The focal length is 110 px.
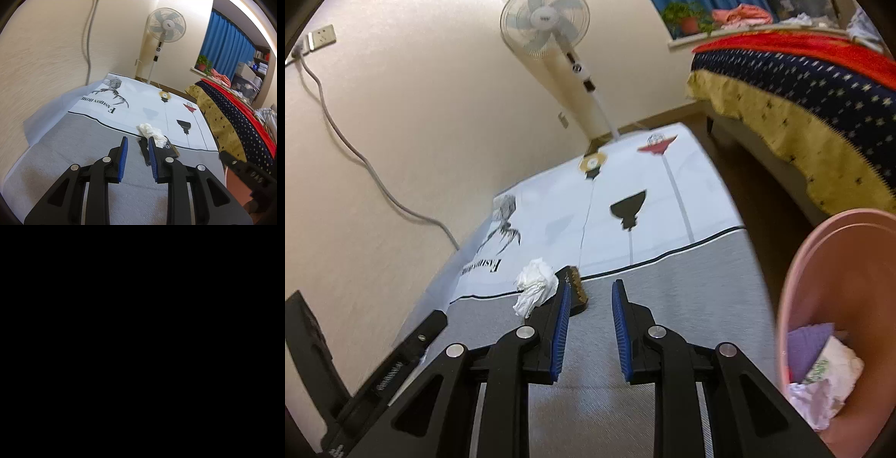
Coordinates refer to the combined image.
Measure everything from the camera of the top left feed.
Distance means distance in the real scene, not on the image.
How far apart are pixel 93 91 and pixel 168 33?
1.083 metres

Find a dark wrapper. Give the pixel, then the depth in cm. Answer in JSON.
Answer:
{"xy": [145, 152], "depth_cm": 21.7}

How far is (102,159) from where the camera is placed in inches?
3.04

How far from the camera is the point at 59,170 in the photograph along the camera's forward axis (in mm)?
126

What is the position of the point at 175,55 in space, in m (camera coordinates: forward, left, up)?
(1.248, -0.514, 0.793)

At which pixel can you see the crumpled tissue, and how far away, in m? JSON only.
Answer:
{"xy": [152, 132], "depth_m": 0.227}

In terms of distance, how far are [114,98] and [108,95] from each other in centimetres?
3.2

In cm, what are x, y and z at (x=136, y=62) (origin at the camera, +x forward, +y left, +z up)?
(117.2, 2.6, 59.8)

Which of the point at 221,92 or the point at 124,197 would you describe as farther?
the point at 221,92

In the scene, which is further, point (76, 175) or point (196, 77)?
point (196, 77)

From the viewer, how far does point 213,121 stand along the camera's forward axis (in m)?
0.590

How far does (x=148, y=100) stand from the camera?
1.357 ft

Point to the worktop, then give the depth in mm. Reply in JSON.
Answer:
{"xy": [69, 155], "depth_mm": 156}

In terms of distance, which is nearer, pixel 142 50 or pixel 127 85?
pixel 127 85

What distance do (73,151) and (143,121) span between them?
20.1 cm

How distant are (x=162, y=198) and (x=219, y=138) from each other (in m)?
0.556

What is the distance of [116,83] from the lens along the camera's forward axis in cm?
45.7

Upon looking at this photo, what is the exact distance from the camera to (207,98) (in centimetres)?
73.1

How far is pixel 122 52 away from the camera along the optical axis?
57.7 centimetres

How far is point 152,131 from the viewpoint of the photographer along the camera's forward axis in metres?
0.231
